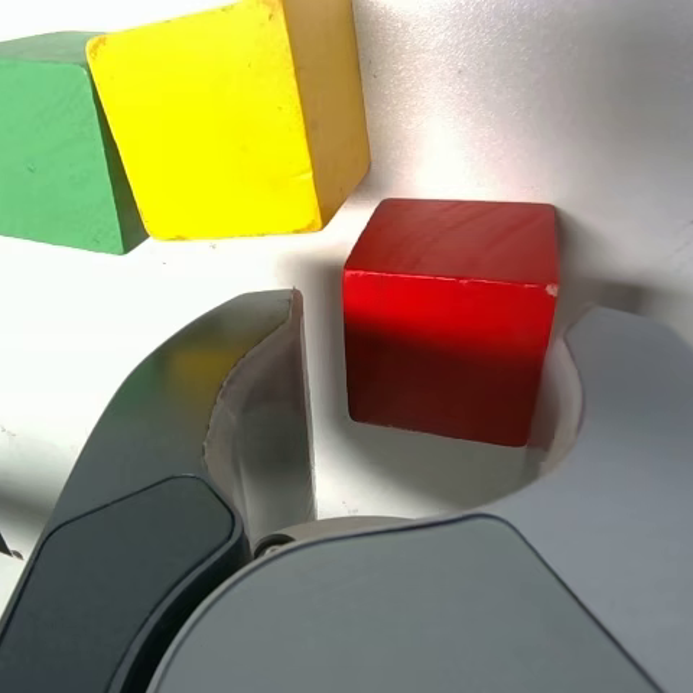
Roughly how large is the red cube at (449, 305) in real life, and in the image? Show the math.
Physical size ≈ 5.4 cm
Endpoints: (443, 435), (454, 201)
Size in pixels = √((454 − 443)² + (435 − 201)²) = 234 px
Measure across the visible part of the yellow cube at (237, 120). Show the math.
Physical size ≈ 5.4 cm
Endpoints: (113, 135), (362, 105)
Size in pixels = √((362 − 113)² + (135 − 105)²) = 251 px
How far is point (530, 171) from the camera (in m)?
0.126
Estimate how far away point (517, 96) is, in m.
0.119
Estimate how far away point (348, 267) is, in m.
0.112
